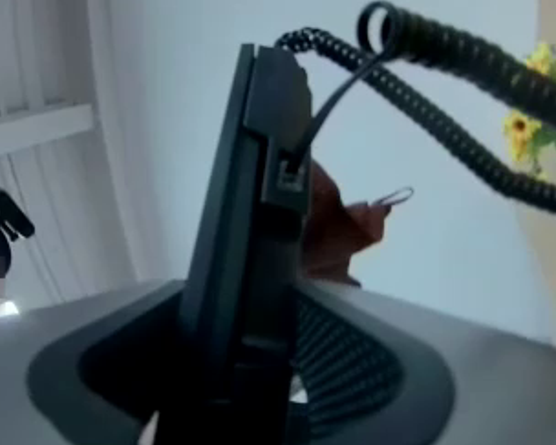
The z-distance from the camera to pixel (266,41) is 76.5 centimetres.
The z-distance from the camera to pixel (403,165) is 78.3 centimetres.
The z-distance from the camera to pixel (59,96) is 125.4 centimetres.
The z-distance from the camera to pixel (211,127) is 105.1 centimetres.
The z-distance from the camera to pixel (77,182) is 157.9 centimetres.
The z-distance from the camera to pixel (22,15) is 84.1 centimetres.
